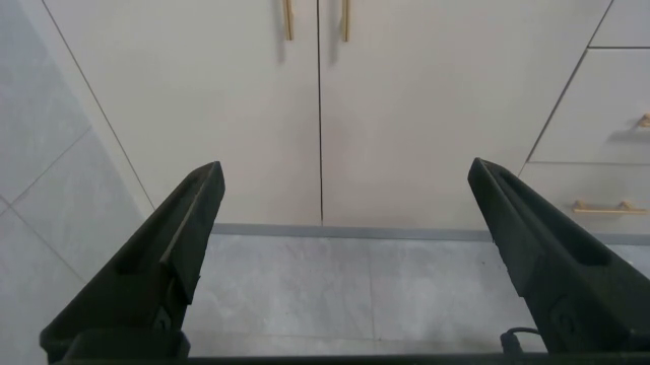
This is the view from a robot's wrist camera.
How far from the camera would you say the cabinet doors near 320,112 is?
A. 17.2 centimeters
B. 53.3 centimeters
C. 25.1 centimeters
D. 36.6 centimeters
B
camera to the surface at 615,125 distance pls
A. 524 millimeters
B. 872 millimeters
A
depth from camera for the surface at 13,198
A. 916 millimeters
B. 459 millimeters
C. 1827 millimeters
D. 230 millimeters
B
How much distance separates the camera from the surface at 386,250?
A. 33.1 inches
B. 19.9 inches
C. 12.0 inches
A
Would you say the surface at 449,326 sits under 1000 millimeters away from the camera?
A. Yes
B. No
A
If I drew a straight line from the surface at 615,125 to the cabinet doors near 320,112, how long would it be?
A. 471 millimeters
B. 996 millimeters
A
